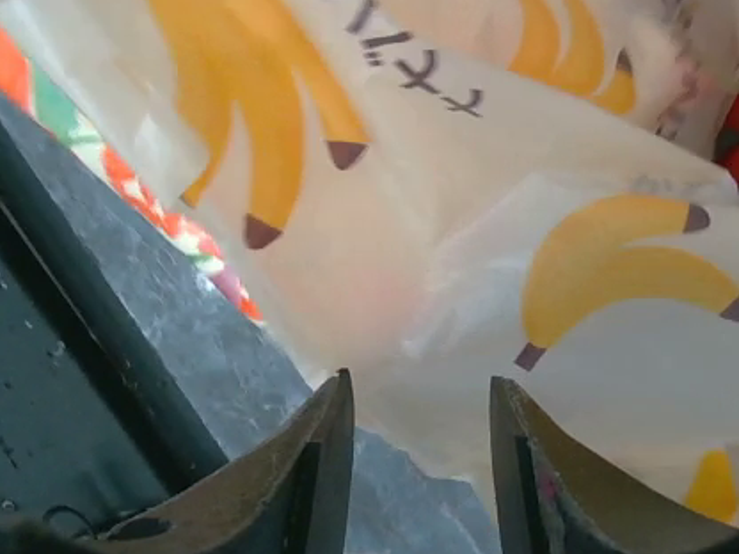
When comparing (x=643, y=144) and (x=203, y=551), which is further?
(x=643, y=144)

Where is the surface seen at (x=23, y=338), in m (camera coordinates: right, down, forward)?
(-0.155, 0.028, 0.326)

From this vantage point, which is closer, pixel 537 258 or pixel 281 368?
pixel 537 258

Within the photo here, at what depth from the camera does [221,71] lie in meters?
0.158

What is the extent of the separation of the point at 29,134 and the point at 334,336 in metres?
0.191

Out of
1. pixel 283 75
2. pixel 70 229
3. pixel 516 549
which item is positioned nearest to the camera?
pixel 516 549

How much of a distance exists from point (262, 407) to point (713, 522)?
0.871 feet

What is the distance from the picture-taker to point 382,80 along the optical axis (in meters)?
0.156

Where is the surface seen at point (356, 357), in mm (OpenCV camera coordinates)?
(-3, 20, 169)

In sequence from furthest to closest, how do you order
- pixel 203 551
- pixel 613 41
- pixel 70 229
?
pixel 70 229, pixel 613 41, pixel 203 551

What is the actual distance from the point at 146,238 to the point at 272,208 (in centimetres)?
15.2

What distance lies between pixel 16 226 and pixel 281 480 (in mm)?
271

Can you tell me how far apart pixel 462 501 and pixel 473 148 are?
0.700ft

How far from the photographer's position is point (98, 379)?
1.090 feet

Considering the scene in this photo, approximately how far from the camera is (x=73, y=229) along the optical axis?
30.4 cm

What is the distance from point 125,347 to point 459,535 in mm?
181

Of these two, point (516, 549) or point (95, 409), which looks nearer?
point (516, 549)

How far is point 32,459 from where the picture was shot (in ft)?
1.144

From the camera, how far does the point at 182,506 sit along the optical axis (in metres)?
0.085

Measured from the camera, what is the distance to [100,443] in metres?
0.341

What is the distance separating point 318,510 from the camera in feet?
0.332

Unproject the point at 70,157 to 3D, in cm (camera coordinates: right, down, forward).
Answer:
(-12.0, -4.8, 29.1)

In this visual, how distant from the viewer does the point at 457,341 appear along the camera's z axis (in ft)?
0.540
